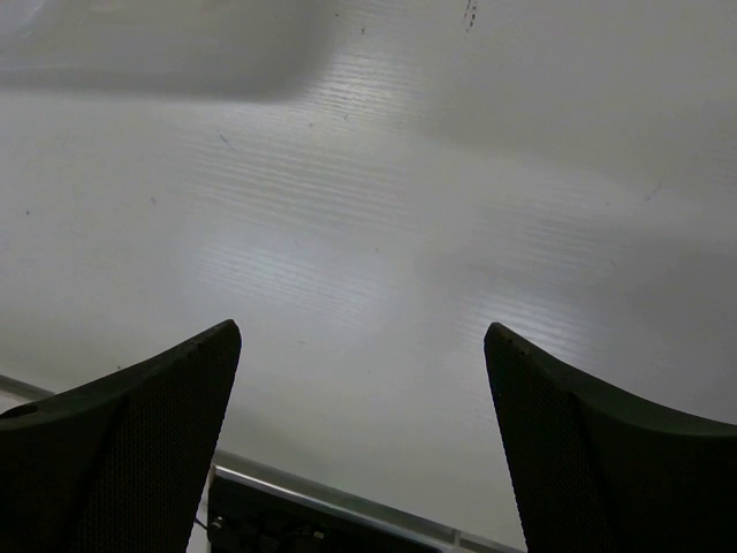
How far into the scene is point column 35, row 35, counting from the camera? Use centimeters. Depth: 28.6 centimeters.
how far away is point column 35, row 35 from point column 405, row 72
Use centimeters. Looks like 24.2 centimeters.
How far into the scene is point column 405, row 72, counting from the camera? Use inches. Point column 405, row 72 sits about 9.5 inches away.
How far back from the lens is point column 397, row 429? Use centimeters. Approximately 31.9 centimeters.
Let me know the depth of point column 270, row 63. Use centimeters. Point column 270, row 63 sits about 25.8 centimeters away.
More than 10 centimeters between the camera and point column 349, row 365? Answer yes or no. yes
